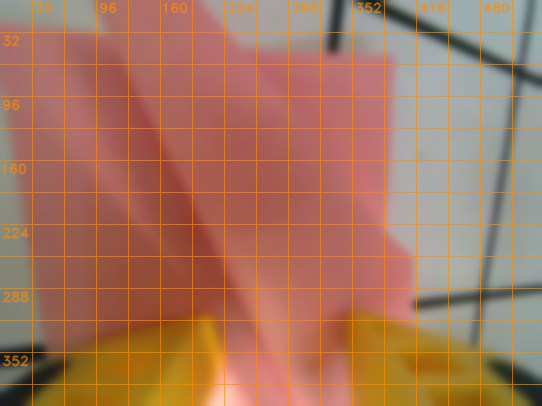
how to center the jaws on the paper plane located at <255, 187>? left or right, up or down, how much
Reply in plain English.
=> Needs 0.005 meters left and 0.037 meters up to point at the paper plane located at <255, 187>.
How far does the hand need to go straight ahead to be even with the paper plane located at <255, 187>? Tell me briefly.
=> 0.013 meters or so.
